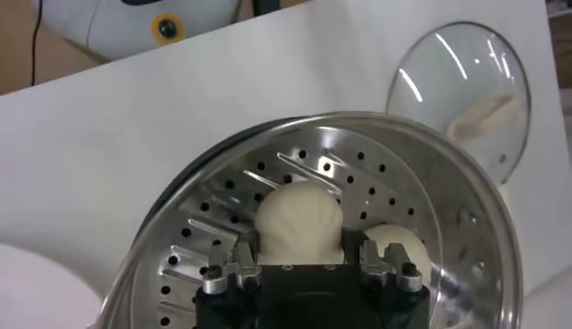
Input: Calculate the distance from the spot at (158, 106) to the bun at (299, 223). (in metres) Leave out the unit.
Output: 0.23
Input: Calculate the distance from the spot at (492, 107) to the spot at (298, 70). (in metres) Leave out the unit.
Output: 0.34
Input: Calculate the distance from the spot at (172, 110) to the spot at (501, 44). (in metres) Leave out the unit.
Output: 0.53
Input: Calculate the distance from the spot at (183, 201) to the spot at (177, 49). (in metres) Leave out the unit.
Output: 0.21
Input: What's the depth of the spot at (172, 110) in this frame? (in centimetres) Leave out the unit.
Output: 34
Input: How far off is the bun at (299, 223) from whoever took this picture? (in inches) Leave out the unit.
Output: 9
